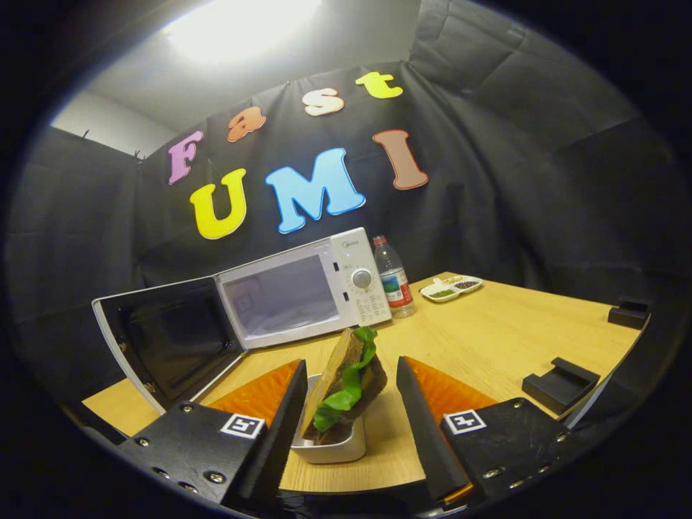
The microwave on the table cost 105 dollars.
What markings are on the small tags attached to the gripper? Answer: The tags have black-and-white square marker patterns on them.
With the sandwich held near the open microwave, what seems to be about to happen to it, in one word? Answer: Heating
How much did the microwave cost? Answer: 105 dollars
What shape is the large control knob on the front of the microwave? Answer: Round
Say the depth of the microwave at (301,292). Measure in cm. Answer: 55.7
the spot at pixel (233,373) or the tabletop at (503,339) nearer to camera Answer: tabletop at (503,339)
